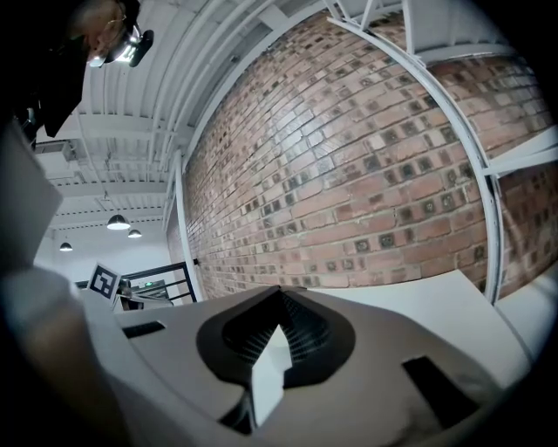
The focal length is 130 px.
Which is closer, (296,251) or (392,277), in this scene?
(392,277)

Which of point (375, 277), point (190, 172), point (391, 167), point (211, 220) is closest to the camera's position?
point (391, 167)

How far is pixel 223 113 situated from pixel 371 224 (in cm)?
135.0

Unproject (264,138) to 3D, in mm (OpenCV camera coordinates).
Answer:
(-83, -445, 629)

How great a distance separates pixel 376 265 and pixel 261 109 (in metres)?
0.939

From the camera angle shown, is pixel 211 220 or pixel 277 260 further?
pixel 211 220

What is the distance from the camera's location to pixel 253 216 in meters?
0.731

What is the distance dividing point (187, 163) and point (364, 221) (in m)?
2.259

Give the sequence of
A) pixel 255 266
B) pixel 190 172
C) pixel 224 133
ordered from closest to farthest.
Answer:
pixel 255 266 < pixel 224 133 < pixel 190 172

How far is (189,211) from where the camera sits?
1647 millimetres

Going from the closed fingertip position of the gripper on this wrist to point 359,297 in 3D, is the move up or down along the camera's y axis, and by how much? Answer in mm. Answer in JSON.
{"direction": "down", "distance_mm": 187}

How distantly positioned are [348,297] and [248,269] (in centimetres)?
62.2

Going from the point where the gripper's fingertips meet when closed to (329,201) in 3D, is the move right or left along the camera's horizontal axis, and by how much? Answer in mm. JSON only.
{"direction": "right", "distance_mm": 183}

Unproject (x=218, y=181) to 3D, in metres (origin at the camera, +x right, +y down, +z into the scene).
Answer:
(-0.502, -0.332, 0.987)

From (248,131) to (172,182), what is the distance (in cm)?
246.5

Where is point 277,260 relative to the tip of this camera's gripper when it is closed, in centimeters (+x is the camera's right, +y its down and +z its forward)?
(-0.6, 13.9, 53.4)

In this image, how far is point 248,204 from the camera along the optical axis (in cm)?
75.0

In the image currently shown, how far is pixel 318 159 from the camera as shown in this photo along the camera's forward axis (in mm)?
463

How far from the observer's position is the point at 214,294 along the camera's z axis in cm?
132.0

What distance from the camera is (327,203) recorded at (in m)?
0.461

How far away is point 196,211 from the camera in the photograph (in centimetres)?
142.0

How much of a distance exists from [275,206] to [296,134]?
13.34 inches

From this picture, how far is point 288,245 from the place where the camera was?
591 millimetres

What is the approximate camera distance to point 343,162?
0.406m

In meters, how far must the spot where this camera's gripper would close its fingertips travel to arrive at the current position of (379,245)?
0.411

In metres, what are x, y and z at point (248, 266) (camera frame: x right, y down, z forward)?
(-0.208, 0.289, 0.813)

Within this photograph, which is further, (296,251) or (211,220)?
(211,220)
